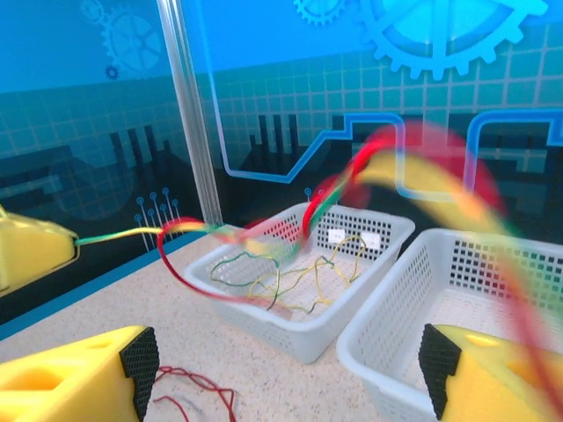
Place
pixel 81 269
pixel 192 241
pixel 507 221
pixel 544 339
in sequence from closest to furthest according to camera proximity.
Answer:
pixel 544 339 → pixel 507 221 → pixel 81 269 → pixel 192 241

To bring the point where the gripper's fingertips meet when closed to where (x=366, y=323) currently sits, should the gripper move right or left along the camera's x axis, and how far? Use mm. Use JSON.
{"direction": "right", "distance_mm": 96}

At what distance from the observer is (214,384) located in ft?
1.520

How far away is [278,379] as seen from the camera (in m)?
0.460

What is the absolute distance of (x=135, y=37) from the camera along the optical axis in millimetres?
778

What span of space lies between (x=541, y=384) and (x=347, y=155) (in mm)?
639

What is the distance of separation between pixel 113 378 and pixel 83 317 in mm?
674

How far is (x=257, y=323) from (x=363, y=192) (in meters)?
0.360

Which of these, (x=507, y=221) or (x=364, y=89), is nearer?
(x=507, y=221)

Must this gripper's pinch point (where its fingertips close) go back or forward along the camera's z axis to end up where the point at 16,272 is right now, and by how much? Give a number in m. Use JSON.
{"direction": "forward", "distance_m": 0.091}

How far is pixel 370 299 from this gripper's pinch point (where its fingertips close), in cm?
35.8

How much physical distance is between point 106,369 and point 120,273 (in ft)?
2.660

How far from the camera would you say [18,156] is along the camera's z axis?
64.4 centimetres

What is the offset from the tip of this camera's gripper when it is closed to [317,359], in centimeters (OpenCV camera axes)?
(4.7, 17.0, 39.1)

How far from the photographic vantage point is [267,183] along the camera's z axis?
0.849 meters

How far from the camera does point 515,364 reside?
0.228 feet

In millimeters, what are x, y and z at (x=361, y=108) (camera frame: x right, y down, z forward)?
(145, -194, 630)

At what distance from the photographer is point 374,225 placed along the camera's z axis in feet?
2.190

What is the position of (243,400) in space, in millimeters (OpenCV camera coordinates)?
(-50, 237, 435)

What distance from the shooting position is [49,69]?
662mm

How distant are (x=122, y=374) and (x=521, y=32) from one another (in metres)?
0.587

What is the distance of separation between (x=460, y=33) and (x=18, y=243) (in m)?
0.580

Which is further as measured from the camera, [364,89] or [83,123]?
[83,123]

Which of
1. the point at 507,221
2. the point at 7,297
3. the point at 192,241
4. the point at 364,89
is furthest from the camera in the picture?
the point at 192,241

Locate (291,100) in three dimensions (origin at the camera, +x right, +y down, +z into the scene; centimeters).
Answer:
(1.9, -23.9, 72.1)

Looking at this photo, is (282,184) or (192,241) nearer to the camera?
(282,184)

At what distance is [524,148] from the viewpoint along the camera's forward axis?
1.624 ft
